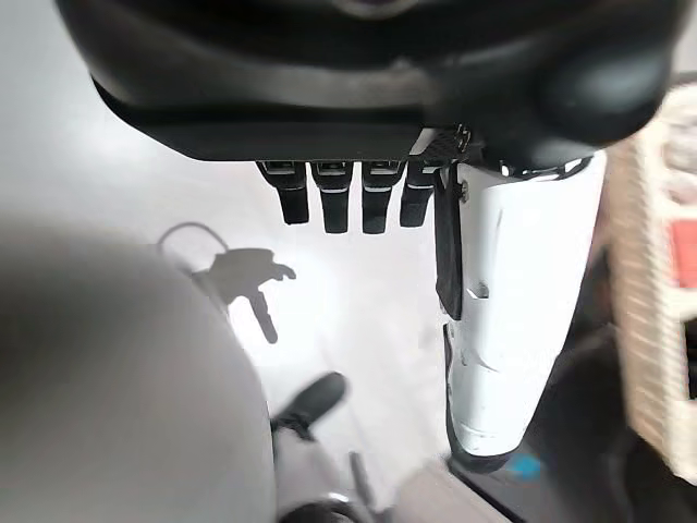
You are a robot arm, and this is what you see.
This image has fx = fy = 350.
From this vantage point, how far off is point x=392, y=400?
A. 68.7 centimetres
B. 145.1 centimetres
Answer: A.
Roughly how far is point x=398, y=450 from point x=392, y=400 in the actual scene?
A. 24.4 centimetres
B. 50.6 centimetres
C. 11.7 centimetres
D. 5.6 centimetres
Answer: C.
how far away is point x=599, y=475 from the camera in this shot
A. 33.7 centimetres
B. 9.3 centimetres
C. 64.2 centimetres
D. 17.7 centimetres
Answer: C.
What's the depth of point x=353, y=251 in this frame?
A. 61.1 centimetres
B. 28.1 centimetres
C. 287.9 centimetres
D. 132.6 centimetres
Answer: A.
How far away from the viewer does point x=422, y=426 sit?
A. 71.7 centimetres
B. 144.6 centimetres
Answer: A.
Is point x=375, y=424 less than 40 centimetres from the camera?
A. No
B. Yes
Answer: A.
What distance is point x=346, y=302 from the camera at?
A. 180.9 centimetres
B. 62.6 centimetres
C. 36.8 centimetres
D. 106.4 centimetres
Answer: B.
